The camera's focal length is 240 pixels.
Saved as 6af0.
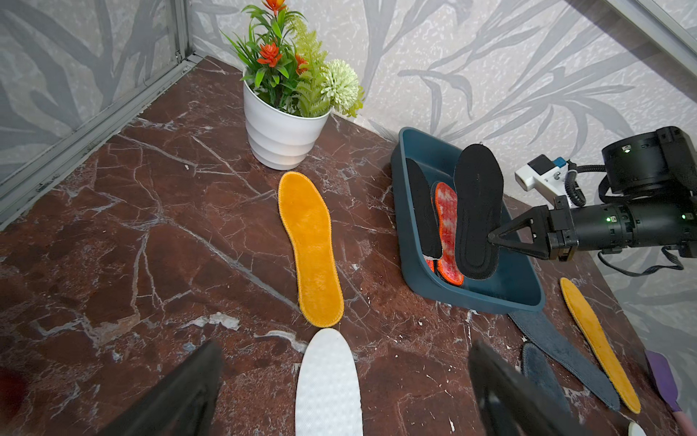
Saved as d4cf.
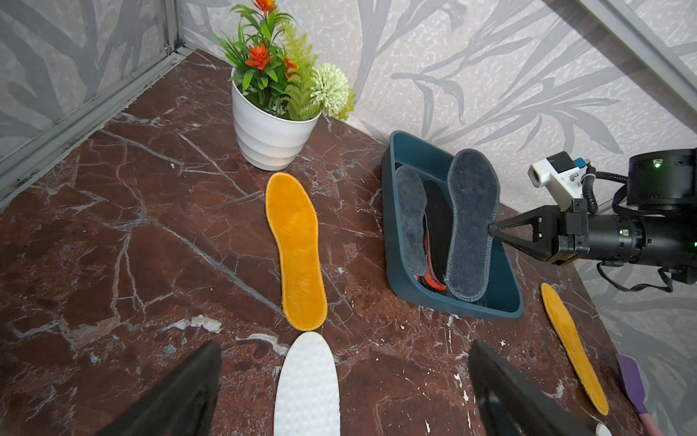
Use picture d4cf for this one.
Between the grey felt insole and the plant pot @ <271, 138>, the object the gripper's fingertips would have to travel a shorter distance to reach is the plant pot.
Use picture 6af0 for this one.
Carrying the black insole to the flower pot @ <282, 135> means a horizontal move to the left in the frame.
